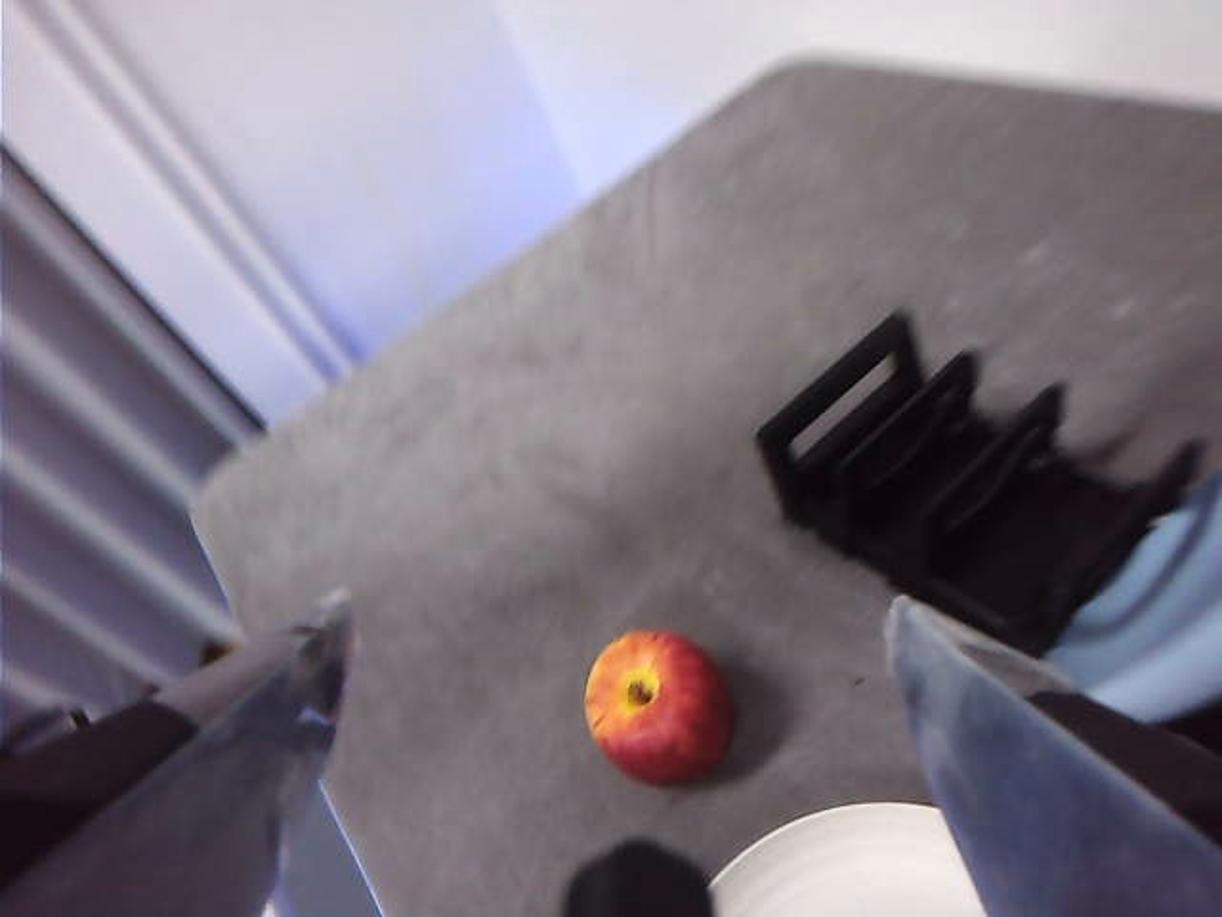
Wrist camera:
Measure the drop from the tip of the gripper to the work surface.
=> 30.4 cm
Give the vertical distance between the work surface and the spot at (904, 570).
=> 1.8 cm
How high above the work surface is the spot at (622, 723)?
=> 5.8 cm
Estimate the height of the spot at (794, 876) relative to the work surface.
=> 1.7 cm
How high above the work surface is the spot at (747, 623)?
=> 0.0 cm
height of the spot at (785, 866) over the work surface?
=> 2.0 cm
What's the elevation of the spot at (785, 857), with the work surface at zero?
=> 2.3 cm
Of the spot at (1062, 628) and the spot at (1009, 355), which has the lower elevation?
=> the spot at (1009, 355)
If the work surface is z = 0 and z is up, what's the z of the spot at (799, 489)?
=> 3.2 cm
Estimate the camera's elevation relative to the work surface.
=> 41.3 cm
